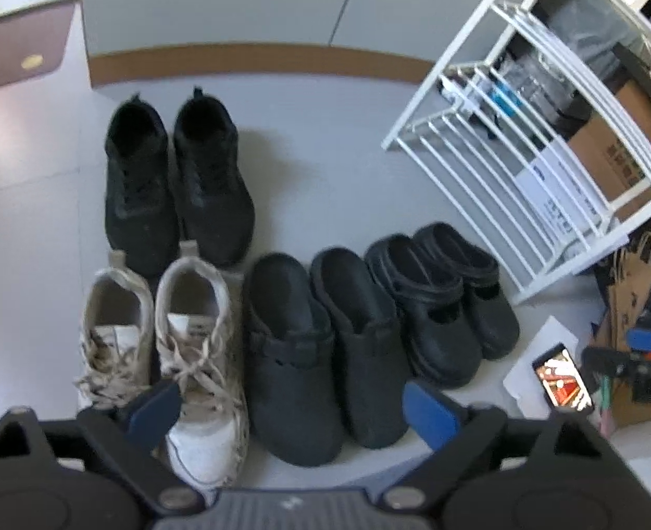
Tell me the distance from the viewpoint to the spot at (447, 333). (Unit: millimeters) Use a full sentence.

Relative to the camera, the spot at (447, 333) sits at a depth of 533 millimeters.

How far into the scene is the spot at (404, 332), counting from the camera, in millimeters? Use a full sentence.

In camera coordinates, the spot at (404, 332) has a depth of 552 millimeters.

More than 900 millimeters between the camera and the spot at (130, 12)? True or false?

false

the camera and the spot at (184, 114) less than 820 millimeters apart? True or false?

true

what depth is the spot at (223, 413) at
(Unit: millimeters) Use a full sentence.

From the lens, the spot at (223, 413) is about 401 millimeters away.

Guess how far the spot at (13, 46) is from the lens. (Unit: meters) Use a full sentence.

From where the picture was taken, the spot at (13, 46) is about 0.602 meters away.

